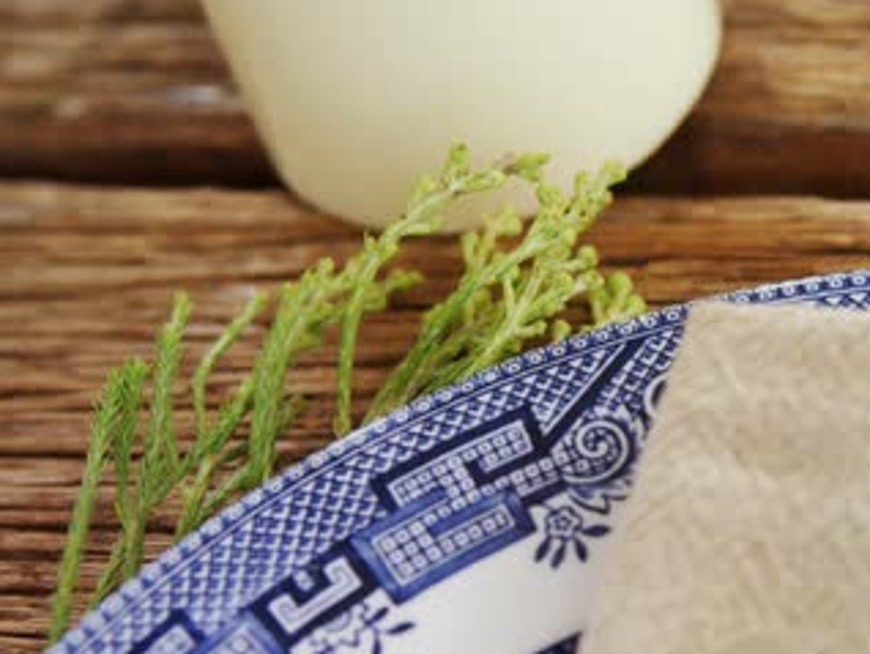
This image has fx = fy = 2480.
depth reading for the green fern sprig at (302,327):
15.0 inches.
